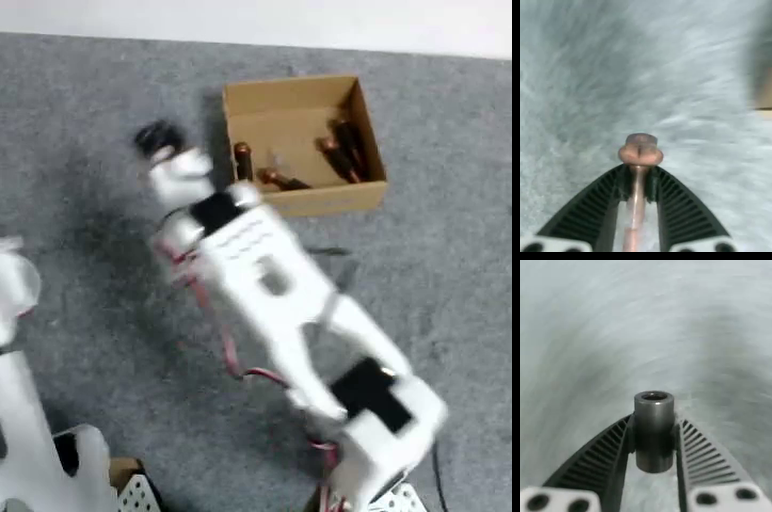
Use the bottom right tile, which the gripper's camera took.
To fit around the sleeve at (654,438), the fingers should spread 2.1 centimetres.
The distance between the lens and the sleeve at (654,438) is 12.1 centimetres.
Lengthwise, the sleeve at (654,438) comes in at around 4.2 centimetres.
